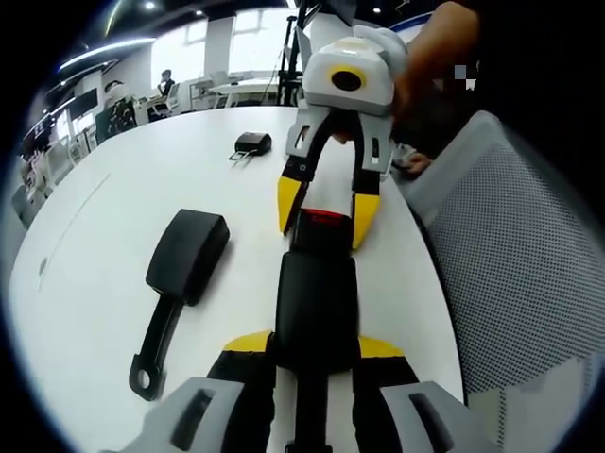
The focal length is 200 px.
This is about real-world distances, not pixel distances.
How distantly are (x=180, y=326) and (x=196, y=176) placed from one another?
0.682 feet

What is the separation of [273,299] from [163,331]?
0.091 meters

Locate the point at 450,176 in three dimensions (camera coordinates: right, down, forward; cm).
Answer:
(18.3, -8.3, 20.6)

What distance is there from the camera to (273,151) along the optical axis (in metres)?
0.301

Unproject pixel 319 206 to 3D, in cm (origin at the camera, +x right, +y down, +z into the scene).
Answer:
(0.9, -3.8, 21.8)

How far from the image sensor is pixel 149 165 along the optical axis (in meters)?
0.258

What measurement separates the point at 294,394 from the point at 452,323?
163mm

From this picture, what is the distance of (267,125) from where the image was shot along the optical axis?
0.392m

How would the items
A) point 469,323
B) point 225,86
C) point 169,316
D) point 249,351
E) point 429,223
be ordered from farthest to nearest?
point 225,86
point 429,223
point 469,323
point 169,316
point 249,351

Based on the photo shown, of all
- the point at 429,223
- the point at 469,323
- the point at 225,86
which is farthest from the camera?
the point at 225,86

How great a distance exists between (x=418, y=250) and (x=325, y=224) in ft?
0.364

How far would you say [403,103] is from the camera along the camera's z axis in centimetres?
15.5

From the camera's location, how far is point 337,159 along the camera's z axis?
0.999 ft

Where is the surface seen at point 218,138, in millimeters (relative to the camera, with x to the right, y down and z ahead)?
(-186, -206, 334)

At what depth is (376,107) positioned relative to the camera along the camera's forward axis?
0.449ft

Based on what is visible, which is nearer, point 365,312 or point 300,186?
point 365,312

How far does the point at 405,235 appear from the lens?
0.674ft

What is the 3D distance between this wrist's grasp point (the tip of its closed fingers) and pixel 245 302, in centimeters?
5.9

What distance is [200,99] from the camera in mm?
2888

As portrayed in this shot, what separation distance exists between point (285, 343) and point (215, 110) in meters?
0.713

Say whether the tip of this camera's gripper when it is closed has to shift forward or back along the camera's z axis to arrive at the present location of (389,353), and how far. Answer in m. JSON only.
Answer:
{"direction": "back", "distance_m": 0.033}

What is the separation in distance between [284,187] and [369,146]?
86 millimetres

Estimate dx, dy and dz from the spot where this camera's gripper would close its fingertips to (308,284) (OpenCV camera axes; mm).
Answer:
(-5, -33, -3)

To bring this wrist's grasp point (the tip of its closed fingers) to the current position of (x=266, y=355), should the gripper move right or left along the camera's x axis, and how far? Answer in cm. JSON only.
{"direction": "left", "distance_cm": 2.5}

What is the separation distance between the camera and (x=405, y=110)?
0.540 feet

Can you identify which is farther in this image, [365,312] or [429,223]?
[429,223]
